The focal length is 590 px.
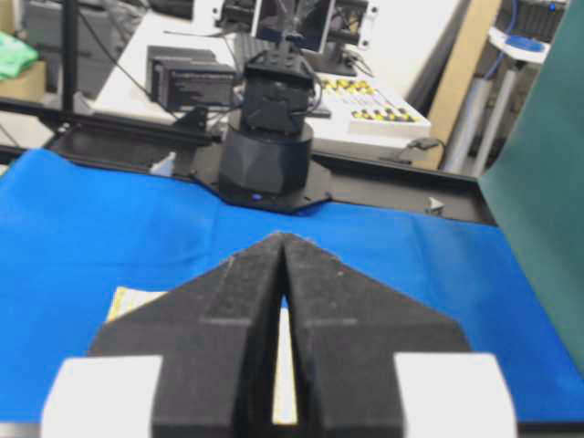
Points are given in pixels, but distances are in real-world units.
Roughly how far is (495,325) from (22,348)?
0.466 metres

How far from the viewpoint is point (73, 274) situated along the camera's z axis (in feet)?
1.912

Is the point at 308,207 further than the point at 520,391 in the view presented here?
Yes

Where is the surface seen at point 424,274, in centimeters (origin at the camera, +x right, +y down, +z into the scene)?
(16.1, 5.5, 70.1)

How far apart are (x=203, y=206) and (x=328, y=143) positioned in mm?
374

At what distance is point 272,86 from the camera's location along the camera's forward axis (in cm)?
67.3

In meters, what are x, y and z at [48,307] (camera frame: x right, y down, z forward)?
(-0.216, 0.073, 0.535)

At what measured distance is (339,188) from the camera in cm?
88.1

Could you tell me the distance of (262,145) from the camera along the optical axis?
71.8cm

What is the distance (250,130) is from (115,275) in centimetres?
24.7

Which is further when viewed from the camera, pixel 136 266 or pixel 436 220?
pixel 436 220

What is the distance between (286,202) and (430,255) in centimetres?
19.2

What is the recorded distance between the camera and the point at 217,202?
75.0cm

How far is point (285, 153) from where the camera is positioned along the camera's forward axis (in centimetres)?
73.0

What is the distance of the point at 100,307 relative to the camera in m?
0.548

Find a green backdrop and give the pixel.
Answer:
(547, 229)

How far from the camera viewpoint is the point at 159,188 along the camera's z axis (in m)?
0.758
